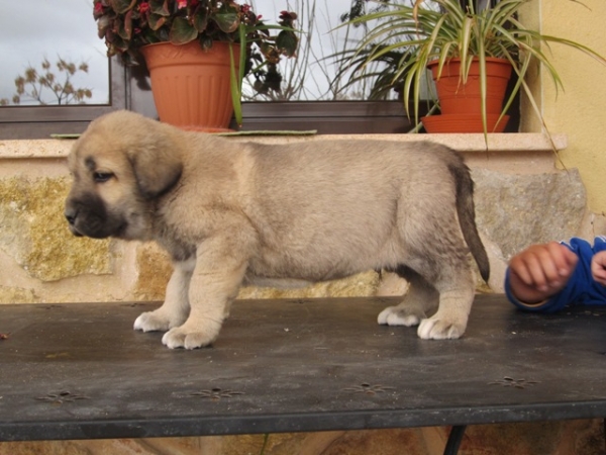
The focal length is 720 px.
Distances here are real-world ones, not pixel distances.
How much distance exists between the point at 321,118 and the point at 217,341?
5.40ft

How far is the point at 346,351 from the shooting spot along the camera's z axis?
1677mm

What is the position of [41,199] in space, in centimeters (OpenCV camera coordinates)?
(-102, -11, 283)

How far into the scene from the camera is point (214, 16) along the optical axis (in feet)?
9.07

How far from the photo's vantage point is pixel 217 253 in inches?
70.4

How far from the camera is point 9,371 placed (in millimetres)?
1491

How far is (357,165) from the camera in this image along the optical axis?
77.9 inches

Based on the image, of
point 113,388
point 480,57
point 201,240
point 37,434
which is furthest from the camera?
point 480,57

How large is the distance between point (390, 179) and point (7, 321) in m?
1.19

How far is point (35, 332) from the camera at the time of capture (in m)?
1.95

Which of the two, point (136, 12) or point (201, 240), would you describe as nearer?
point (201, 240)

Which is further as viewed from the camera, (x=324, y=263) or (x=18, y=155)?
(x=18, y=155)

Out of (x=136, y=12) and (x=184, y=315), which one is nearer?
(x=184, y=315)

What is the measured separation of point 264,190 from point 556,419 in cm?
98

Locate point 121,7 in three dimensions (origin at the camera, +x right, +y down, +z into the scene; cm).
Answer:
(-70, -84, 279)

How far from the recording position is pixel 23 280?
2854 mm

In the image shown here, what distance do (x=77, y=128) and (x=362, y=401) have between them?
7.58ft

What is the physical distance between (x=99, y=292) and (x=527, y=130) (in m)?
1.90

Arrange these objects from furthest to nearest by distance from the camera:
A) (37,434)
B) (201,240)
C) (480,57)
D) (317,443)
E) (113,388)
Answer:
(480,57) → (317,443) → (201,240) → (113,388) → (37,434)

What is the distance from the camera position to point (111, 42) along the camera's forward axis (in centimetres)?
287

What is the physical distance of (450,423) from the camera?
1.17 m

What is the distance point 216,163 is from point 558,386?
3.35ft

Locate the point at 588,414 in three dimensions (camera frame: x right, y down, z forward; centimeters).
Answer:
(47, 31, 120)
